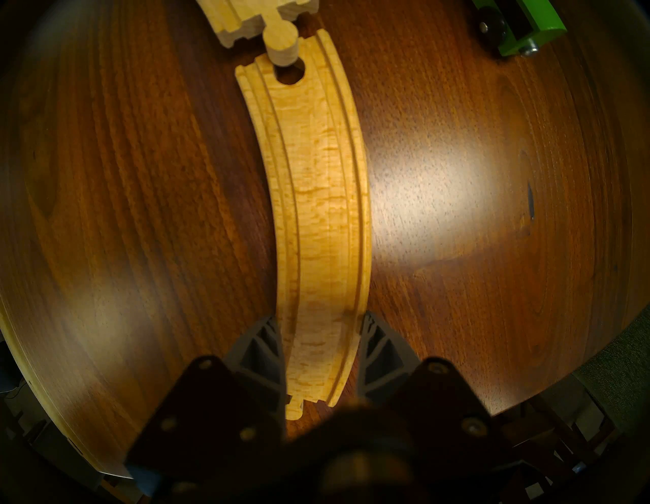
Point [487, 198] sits 4.3 inches from the camera.
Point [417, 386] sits 2.6 inches from the camera.
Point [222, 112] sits 4.0 inches from the camera.
